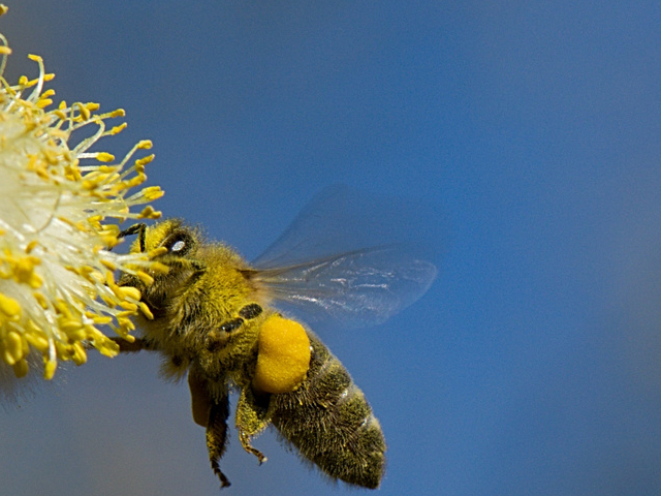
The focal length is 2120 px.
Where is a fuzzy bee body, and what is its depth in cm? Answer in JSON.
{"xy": [274, 345], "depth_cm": 9.1}
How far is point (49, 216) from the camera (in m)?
0.084
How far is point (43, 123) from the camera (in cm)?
8.6
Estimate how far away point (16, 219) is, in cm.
8.3
